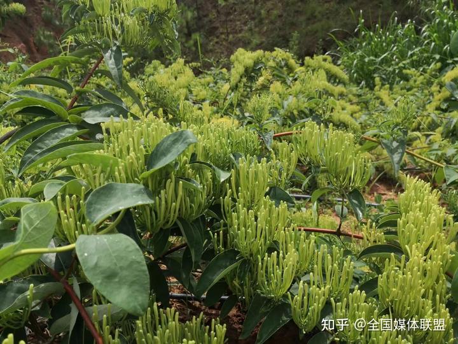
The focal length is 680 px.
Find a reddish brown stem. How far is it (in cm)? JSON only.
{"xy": [330, 232], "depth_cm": 82.2}
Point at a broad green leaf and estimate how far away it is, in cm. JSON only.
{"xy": [61, 152], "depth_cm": 68.3}
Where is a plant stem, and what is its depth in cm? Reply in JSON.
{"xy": [375, 141], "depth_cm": 104.4}
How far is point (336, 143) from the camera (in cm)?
80.2
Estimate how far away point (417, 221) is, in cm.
72.2
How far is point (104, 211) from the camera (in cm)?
60.4
